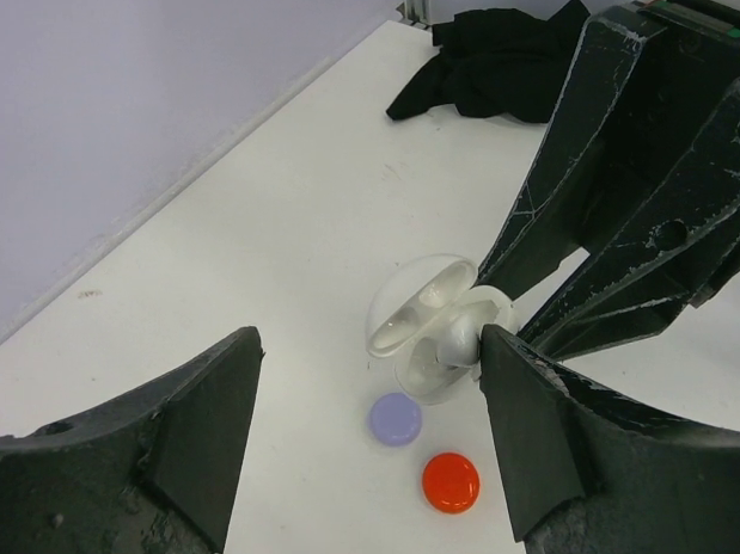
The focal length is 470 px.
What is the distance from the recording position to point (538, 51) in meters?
0.586

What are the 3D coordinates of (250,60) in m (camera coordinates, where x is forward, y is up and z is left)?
(0.655, 0.306, 0.169)

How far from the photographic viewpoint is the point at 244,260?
58.1 centimetres

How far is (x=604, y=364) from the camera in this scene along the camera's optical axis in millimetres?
437

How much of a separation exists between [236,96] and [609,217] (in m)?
0.613

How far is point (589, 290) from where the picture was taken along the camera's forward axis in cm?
14.6

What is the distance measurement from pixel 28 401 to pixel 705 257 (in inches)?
25.41

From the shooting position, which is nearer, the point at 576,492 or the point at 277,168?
the point at 576,492

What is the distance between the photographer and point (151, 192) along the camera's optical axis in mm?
642

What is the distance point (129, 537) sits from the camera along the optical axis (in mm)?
71

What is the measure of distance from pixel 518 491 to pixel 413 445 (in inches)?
13.33

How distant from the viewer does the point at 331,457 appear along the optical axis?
438 millimetres

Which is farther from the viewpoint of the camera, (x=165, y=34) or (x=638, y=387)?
(x=165, y=34)

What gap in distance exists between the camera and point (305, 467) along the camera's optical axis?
43.8cm

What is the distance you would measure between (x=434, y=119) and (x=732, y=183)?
0.571 meters

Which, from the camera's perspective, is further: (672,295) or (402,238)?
(402,238)

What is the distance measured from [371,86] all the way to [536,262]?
61.1cm

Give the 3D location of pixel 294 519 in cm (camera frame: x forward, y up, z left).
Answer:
(41.5, -21.7, 6.7)

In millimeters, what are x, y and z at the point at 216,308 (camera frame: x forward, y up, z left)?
(551, -37, 180)

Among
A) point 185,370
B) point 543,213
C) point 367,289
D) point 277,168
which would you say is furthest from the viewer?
point 277,168

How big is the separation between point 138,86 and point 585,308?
0.588m

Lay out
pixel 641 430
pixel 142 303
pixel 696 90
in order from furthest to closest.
pixel 142 303 → pixel 696 90 → pixel 641 430

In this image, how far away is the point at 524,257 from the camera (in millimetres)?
172
